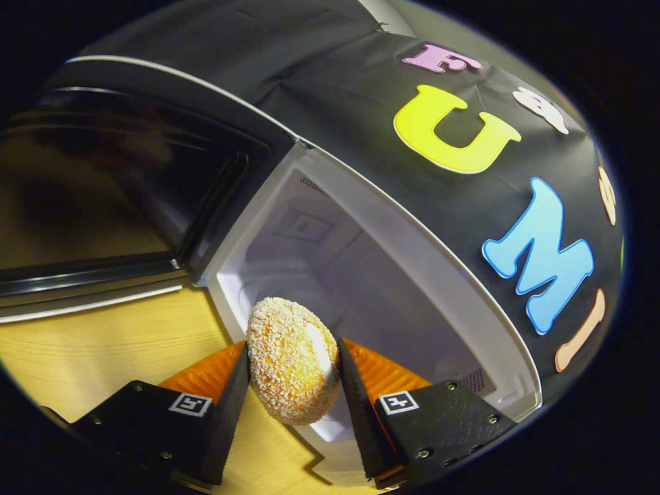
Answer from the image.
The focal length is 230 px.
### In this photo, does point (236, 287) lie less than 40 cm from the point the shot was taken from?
yes

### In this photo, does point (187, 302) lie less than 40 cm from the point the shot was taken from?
yes

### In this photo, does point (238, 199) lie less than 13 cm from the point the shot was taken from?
no

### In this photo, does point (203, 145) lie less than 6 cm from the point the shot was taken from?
no

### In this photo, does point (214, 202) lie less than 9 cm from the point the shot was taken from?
no

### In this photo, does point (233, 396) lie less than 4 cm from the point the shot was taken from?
no

